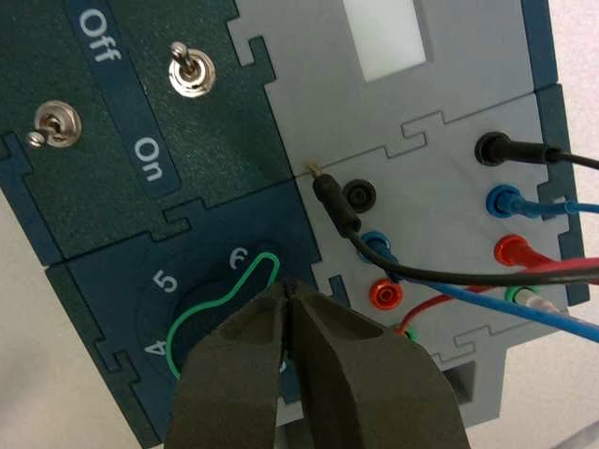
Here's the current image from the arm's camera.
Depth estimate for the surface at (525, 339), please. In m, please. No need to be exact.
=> 0.19
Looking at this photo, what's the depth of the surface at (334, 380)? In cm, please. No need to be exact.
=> 8
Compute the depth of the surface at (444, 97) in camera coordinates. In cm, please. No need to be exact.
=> 16
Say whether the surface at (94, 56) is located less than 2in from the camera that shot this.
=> no
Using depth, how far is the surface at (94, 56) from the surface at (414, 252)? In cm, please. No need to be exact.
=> 15
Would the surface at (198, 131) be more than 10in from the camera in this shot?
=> no
